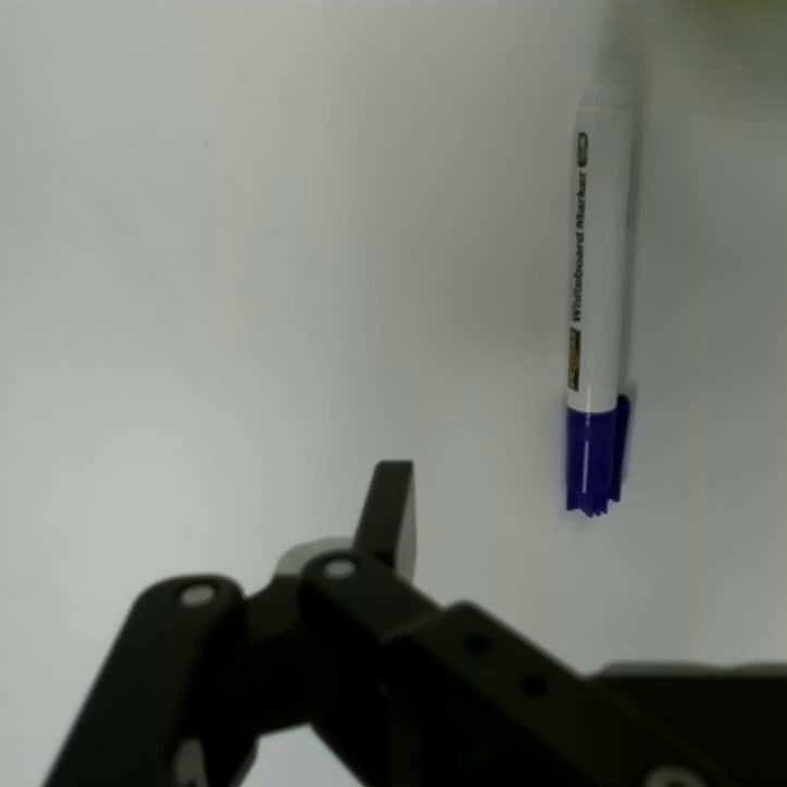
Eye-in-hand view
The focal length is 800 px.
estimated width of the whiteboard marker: 16 millimeters
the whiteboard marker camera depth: 232 millimeters
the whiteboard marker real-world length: 140 millimeters
